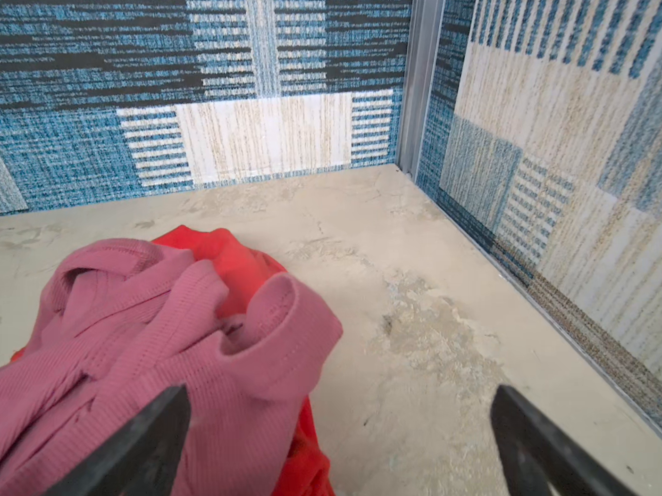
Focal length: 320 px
The red cloth at pixel <302, 493> is how far from the camera, in metres? Number only. Answer: 0.116
Is the red cloth at pixel <302, 493> positioned to the left or right of the gripper in this frame? Answer: left
